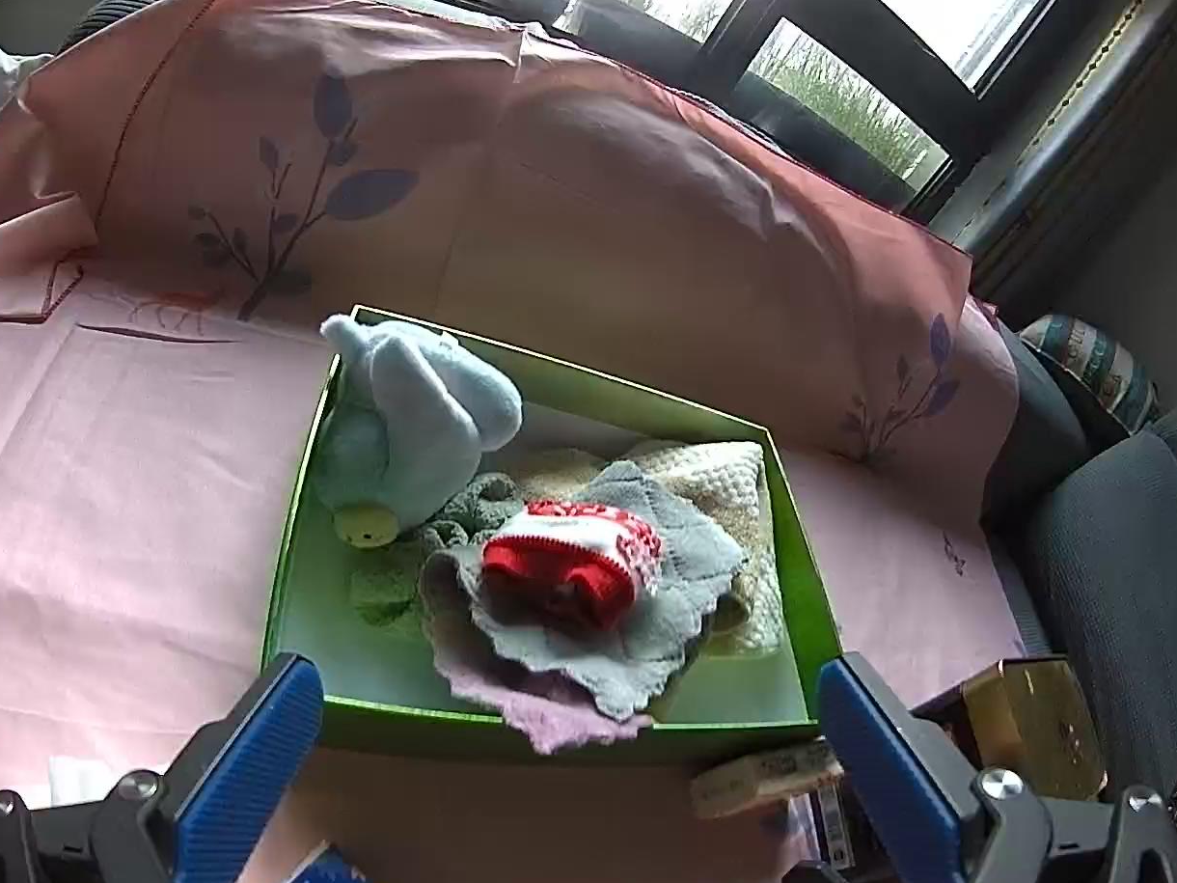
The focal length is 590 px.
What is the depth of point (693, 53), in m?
0.882
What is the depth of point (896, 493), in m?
0.592
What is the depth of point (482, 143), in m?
0.356
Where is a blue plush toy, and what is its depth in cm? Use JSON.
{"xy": [411, 429], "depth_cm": 23.0}
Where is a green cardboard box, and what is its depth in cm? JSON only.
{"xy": [807, 555], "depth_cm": 32.2}
